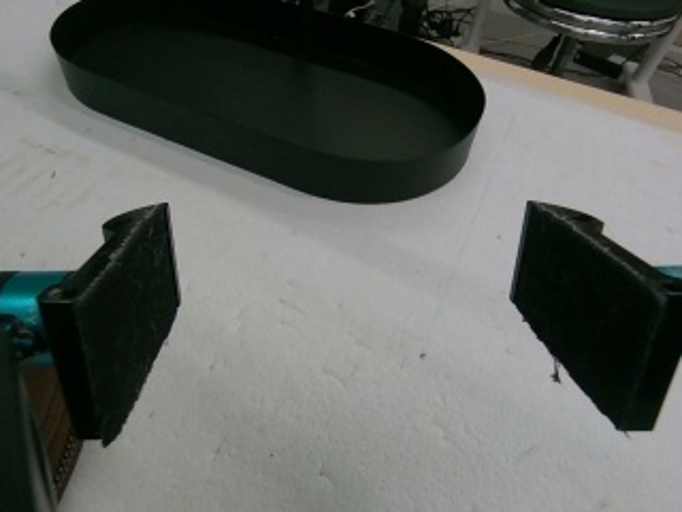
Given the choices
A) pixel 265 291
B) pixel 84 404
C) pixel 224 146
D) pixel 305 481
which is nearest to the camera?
pixel 84 404

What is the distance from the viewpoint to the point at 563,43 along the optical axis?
946 mm

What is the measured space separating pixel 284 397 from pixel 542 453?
0.321 feet

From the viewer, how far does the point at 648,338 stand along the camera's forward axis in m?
0.076

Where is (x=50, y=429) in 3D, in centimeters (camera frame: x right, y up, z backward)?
(-8.5, -5.1, -12.9)

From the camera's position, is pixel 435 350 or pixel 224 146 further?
pixel 224 146

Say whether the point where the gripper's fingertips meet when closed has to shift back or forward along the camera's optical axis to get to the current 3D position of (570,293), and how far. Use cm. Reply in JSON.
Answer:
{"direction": "back", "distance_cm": 1.8}

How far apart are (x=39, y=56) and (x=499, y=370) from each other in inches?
14.62

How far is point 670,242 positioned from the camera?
0.261m

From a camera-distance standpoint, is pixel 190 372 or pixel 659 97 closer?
pixel 190 372

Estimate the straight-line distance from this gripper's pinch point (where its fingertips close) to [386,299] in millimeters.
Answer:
104

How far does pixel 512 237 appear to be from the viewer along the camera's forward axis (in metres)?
0.250

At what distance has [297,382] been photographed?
0.182m

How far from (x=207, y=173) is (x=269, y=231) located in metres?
0.058

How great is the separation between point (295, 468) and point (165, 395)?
56mm

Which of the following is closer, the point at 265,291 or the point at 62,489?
the point at 62,489

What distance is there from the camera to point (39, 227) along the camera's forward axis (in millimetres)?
219

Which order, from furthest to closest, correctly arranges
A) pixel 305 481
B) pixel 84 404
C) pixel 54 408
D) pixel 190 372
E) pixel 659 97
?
pixel 659 97, pixel 190 372, pixel 305 481, pixel 54 408, pixel 84 404

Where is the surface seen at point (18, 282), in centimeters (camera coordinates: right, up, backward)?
(-5.8, -0.5, -7.9)

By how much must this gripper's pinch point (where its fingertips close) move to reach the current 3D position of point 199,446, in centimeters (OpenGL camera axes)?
(-5.1, -6.2, -4.9)

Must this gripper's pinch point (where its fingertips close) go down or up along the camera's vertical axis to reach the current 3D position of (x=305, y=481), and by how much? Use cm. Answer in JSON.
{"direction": "down", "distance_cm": 7.1}

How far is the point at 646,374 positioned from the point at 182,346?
0.159 meters

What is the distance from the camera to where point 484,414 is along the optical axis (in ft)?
0.601

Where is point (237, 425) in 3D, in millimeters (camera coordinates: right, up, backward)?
(-38, -62, -168)

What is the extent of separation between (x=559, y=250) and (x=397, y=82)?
0.274 meters

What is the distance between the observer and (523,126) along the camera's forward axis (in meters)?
0.324

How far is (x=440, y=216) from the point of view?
0.255 m
